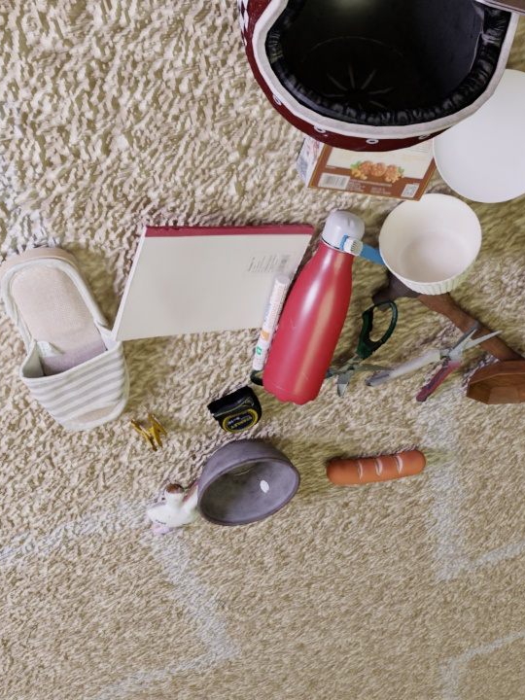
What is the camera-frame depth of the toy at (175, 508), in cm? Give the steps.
Edges: (171, 483), (171, 531)
Physical size across the line of sight ≈ 6.8 cm
Apparent size = 531 - 483 = 48 px
Focal length ≈ 890 px
Distance = focal length × physical size / apparent size = 890 × 6.8 / 48 = 126.1 cm
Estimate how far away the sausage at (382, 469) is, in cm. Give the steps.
Edges: (326, 473), (425, 463)
Physical size across the line of sight ≈ 15.3 cm
Apparent size = √((425 - 326)² + (473 - 463)²) = 100 px
Distance = focal length × physical size / apparent size = 890 × 15.3 / 100 = 136.2 cm
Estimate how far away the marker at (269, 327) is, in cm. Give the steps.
Edges: (285, 273), (257, 371)
Physical size across the line of sight ≈ 12.2 cm
Apparent size = √((285 - 257)² + (371 - 273)²) = 102 px
Distance = focal length × physical size / apparent size = 890 × 12.2 / 102 = 106.5 cm
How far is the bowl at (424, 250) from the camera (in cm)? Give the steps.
Edges: (378, 243), (481, 243)
Physical size across the line of sight ≈ 11.8 cm
Apparent size = 481 - 378 = 103 px
Distance = focal length × physical size / apparent size = 890 × 11.8 / 103 = 102.0 cm
